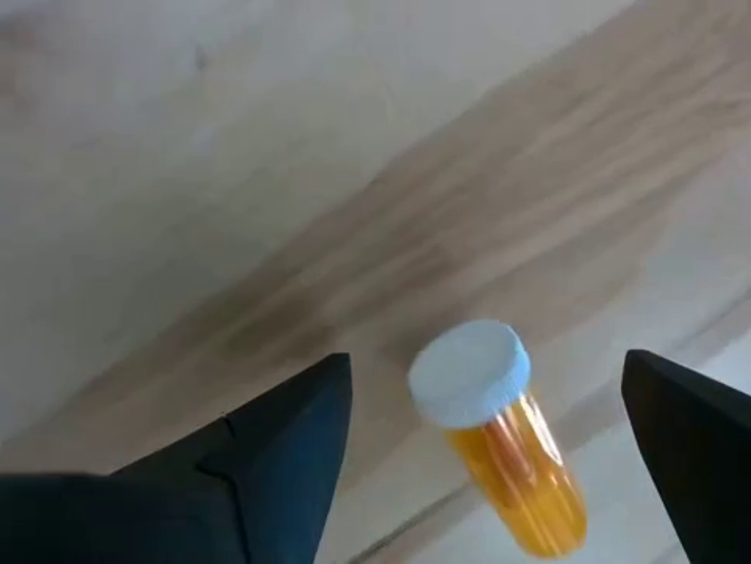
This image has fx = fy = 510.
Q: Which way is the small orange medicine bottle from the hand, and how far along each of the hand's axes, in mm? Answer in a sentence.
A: I can touch the small orange medicine bottle with my fingertips by moving 4 mm left, 1 mm up and 2 mm back.
